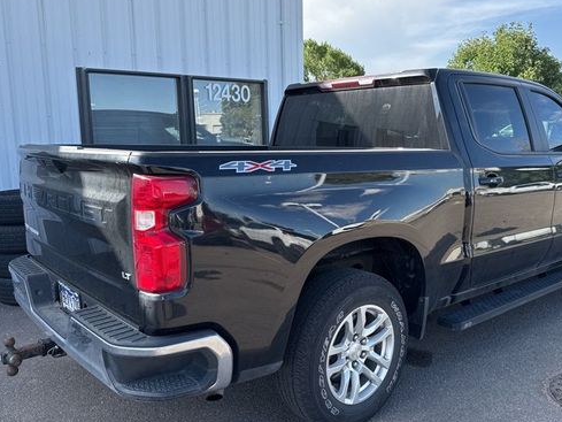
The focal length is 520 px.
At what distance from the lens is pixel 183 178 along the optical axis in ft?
7.10

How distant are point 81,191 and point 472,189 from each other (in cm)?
235

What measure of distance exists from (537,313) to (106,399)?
12.2 ft

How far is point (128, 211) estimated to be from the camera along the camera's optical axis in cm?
223

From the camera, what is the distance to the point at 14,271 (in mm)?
3316

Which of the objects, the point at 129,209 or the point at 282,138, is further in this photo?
the point at 282,138

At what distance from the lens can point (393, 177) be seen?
291 cm

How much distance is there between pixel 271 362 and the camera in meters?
2.53

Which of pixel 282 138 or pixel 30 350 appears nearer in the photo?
pixel 30 350

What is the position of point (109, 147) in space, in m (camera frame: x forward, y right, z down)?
(3.00, -0.98, -0.36)

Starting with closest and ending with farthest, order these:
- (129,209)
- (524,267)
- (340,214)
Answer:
(129,209) < (340,214) < (524,267)

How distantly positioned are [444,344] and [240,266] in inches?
95.5

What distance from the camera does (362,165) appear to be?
2.78 metres

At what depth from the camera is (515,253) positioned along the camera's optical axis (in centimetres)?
375

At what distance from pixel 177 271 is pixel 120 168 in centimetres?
52

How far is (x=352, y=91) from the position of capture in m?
3.93

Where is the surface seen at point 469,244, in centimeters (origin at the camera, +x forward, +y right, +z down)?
(336, 125, 22)

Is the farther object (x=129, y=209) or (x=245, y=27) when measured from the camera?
(x=245, y=27)

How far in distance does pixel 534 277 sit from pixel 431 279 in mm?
1770

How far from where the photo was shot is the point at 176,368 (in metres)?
2.26

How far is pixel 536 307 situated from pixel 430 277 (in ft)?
7.40

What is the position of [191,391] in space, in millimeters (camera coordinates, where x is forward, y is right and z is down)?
(2226, -380, 768)

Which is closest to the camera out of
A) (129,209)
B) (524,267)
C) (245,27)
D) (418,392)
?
(129,209)
